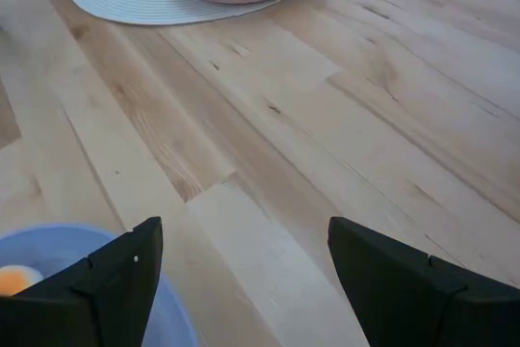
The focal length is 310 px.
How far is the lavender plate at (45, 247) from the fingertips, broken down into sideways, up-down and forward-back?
left 12.0 centimetres, down 5.7 centimetres, forward 7.5 centimetres

